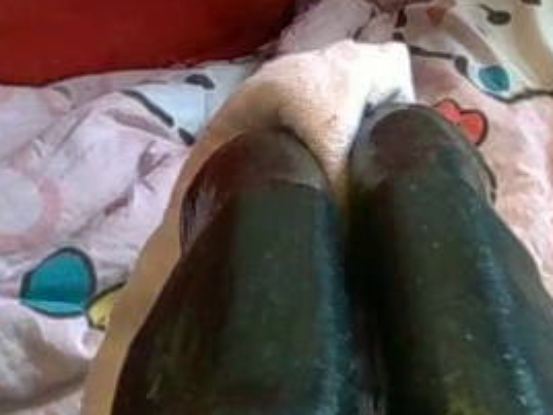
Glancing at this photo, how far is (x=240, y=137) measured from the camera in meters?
0.086

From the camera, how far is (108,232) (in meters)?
0.425

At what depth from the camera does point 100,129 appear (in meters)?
0.477

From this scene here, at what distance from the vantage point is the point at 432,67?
0.635 metres

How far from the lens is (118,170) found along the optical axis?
0.458 meters

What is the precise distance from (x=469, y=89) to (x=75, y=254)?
1.090 ft

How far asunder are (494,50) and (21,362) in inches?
17.27

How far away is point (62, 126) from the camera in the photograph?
47.0 centimetres

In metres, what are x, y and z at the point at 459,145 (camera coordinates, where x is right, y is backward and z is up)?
(0.018, -0.082, 0.006)

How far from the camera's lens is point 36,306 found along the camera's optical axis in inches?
15.32

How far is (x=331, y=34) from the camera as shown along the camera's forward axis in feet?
2.162

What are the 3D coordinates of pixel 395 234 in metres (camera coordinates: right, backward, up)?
(0.010, -0.068, -0.002)

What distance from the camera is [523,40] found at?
65.4cm

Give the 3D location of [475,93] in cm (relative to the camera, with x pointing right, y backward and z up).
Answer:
(14.7, -60.5, 8.4)

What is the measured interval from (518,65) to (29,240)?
40.2 cm
